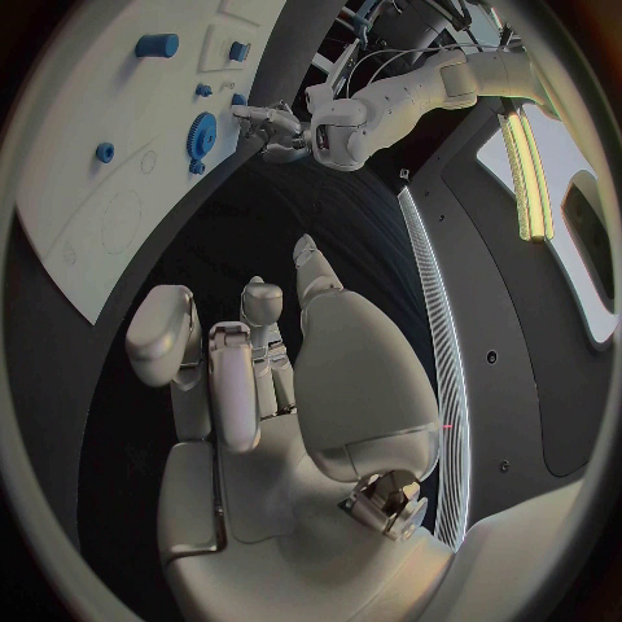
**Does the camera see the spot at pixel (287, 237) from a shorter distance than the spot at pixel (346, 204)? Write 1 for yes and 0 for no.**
1

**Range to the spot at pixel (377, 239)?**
144.5 centimetres

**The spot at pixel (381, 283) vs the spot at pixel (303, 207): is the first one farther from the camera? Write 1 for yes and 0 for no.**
1

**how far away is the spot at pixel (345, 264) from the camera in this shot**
103.2 centimetres

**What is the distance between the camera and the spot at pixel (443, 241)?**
158.6 centimetres

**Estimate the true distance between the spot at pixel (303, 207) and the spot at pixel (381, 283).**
68.2 centimetres

